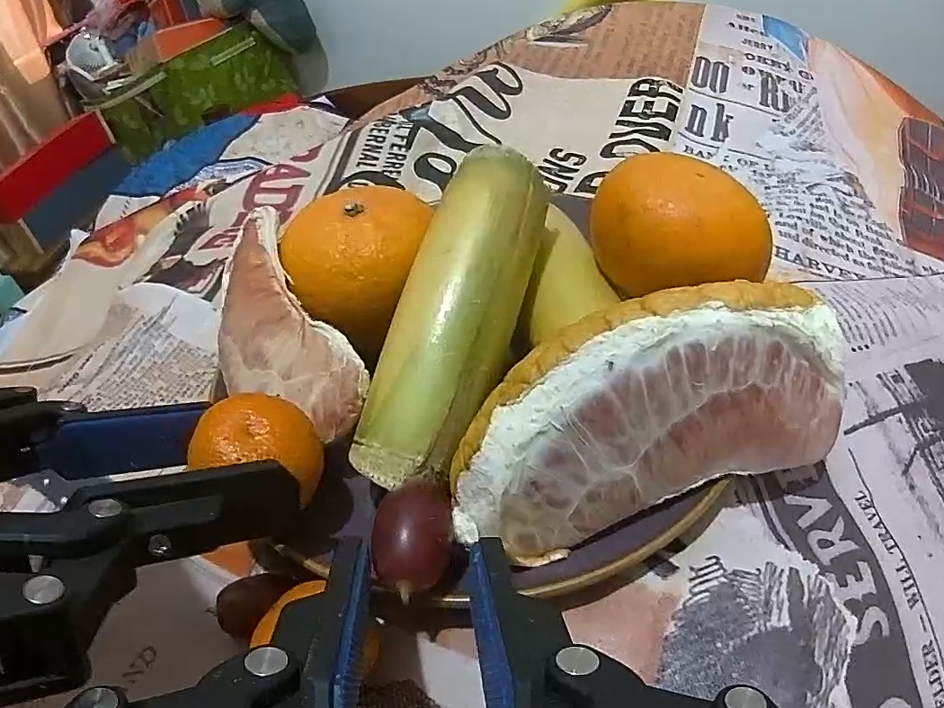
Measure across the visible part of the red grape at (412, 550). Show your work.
Actual size ≈ 2.9 cm
Edges: (407, 480), (416, 596)
Apparent size = √((416 - 407)² + (596 - 480)²) = 116 px
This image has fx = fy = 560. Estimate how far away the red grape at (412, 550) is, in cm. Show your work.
Distance = focal length × actual size / apparent size = 560 × 2.9 / 116 = 14.0 cm
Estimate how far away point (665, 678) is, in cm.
11.4
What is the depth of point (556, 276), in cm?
17.2
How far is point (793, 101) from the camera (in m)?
0.313
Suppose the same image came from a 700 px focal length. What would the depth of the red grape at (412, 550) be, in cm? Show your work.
Distance = focal length × actual size / apparent size = 700 × 2.9 / 116 = 17.5 cm
